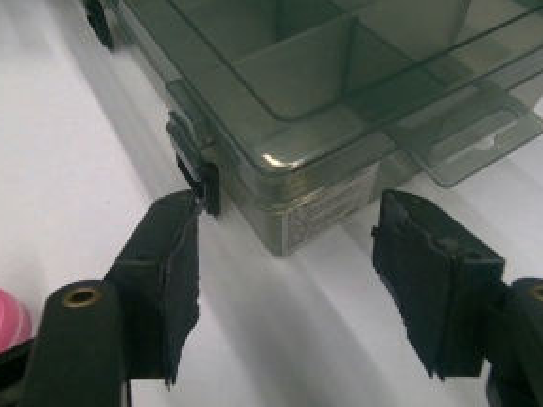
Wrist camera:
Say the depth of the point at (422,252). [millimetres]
Close to 79 mm.
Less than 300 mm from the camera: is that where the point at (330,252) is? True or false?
True.
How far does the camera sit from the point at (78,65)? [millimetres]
The camera is 198 mm from the point at (78,65).
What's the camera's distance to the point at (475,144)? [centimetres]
Somewhere near 11.8 cm.
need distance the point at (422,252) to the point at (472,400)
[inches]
approx 2.4 in
